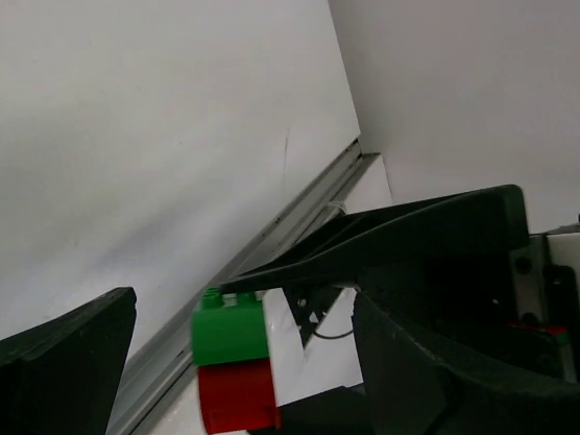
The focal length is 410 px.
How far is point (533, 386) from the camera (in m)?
0.063
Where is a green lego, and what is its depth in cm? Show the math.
Position in the image: (228, 333)
Edges: (191, 329), (264, 321)
Span in pixels = √((264 − 191)² + (329 − 321)²) = 73 px
Real span ≈ 3.0 cm
Distance = focal length × real span / span in pixels = 410 × 3.0 / 73 = 16.8 cm
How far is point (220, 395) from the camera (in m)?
0.169
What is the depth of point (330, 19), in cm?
63.4
